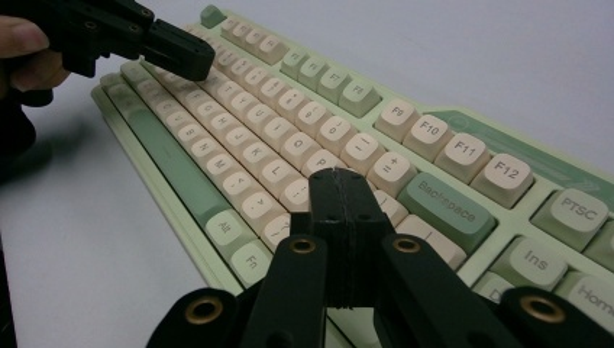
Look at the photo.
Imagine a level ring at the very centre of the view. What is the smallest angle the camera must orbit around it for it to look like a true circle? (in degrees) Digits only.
39
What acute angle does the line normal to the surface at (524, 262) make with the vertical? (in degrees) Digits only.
9
